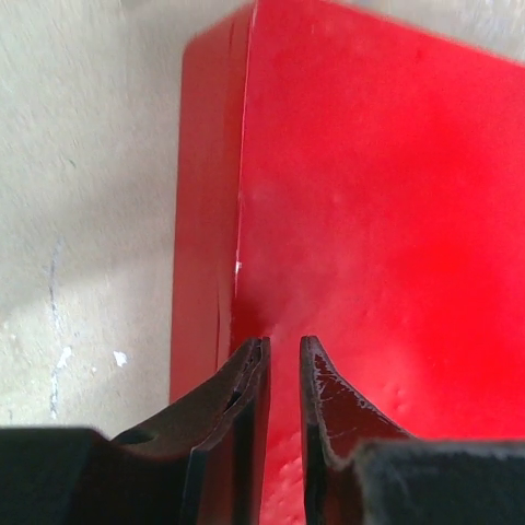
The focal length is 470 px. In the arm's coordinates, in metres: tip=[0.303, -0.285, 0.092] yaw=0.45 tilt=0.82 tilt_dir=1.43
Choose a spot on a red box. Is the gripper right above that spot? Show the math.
Red box: pixel (406, 197)
Spot straight below the gripper: (200, 294)
Error right in the image ≈ 0.058 m
Error up in the image ≈ 0.046 m
Image right, in the arm's axes = (cos(yaw), sin(yaw)) = (cos(0.45), sin(0.45)) = (0.900, 0.435)
Image up, in the arm's axes = (-sin(yaw), cos(yaw)) = (-0.435, 0.900)
Move = error right * image right + error up * image up = 0.058 * (0.900, 0.435) + 0.046 * (-0.435, 0.900) = (0.032, 0.067) m
Target = tip + move = (0.303, -0.285) + (0.032, 0.067) = (0.335, -0.218) m
Distance to move = sqrt(0.032^2 + 0.067^2) = 0.074 m
Lined up (within 0.02 m)? 0.074 >= 0.02, so no
